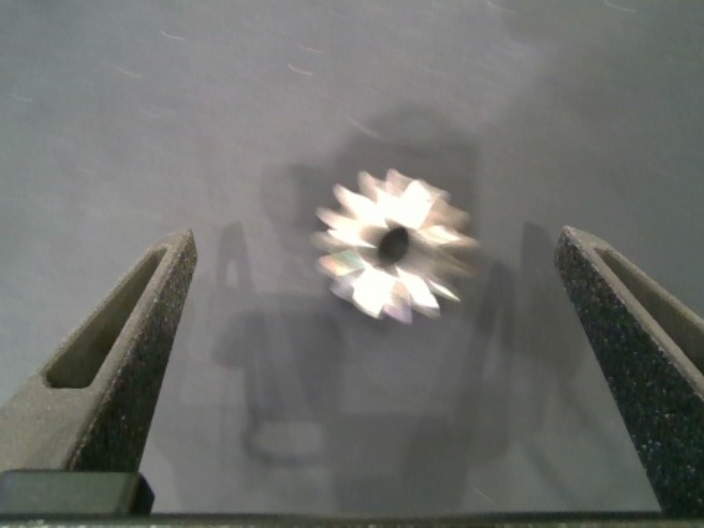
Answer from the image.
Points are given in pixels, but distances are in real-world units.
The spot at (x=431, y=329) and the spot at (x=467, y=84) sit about 0.080 meters from each other.
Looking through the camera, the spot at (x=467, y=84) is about 0.149 meters away.
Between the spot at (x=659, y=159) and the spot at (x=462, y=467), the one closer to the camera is the spot at (x=659, y=159).
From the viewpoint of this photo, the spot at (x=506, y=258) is 0.159 meters away.
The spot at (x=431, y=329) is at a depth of 0.166 meters.
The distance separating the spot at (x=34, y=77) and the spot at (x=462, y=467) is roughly 0.207 meters.
